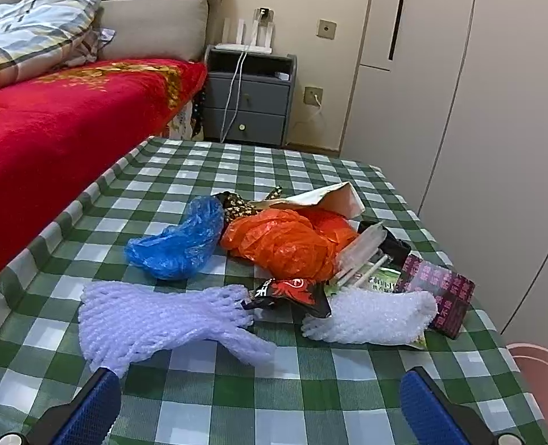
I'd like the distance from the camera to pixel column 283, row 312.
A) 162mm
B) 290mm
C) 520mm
B
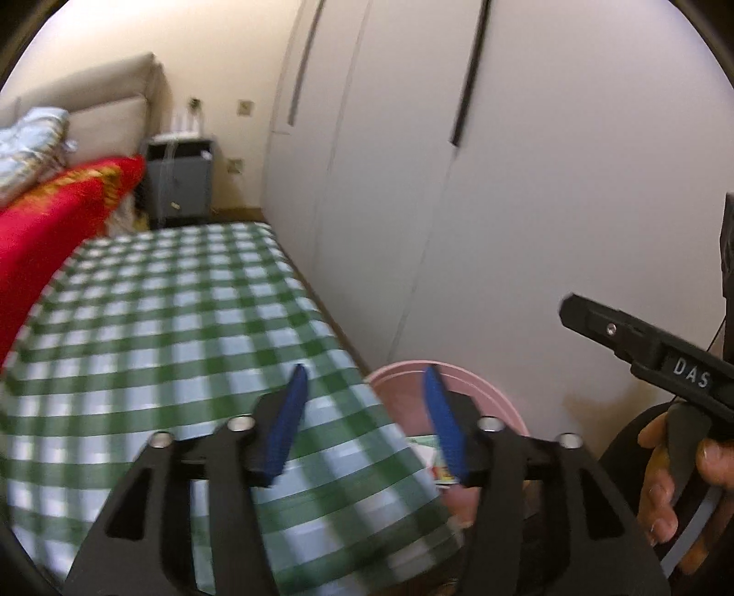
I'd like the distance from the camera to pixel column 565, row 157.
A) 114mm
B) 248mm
B
